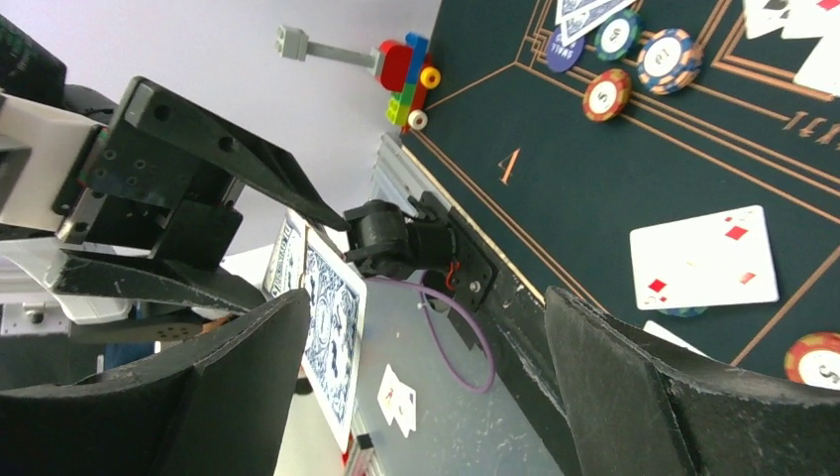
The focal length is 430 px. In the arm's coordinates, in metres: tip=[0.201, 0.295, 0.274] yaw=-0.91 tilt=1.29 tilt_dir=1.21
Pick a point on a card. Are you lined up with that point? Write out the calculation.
Card: at (701, 257)
Going straight down, the gripper lands at: (771, 313)
Offset right in the image ≈ -0.035 m
Offset up in the image ≈ 0.040 m
Image right, in the arm's axes = (cos(yaw), sin(yaw)) = (cos(-0.91), sin(-0.91)) = (0.614, -0.790)
Image up, in the arm's axes = (-sin(yaw), cos(yaw)) = (0.790, 0.614)
Move = offset right × image right + offset up × image up = -0.035 × (0.614, -0.790) + 0.040 × (0.790, 0.614) = (0.010, 0.052) m
New position = tip + move = (0.201, 0.295) + (0.010, 0.052) = (0.211, 0.347) m
Distance to move = √(0.010² + 0.052²) = 0.053 m
Lined up (within 0.02 m)? 0.053 ≥ 0.02, so no
